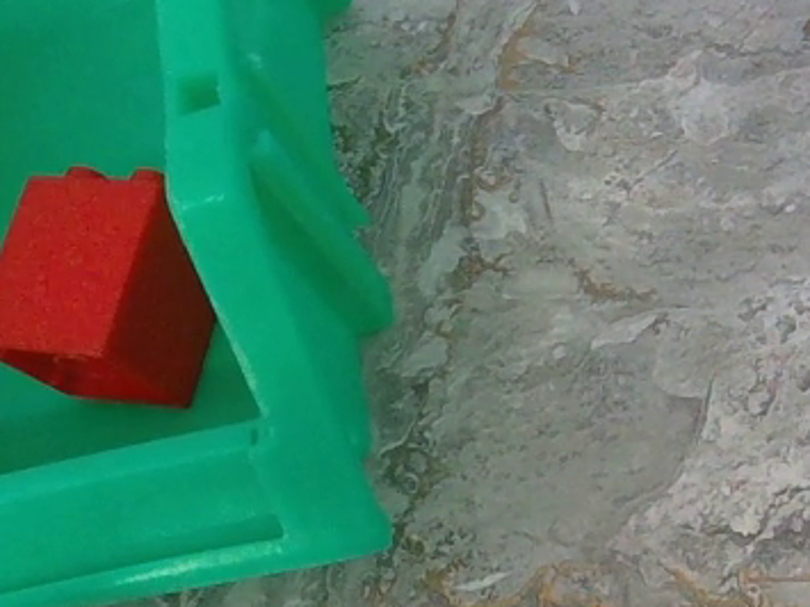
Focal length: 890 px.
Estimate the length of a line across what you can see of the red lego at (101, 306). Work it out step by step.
True span ≈ 5.2 cm
Edges: (70, 393), (152, 170)
Span in pixels = √((152 - 70)² + (393 - 170)²) = 238 px
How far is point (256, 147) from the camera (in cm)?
12.5
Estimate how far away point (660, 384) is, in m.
0.179
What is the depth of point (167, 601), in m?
0.185
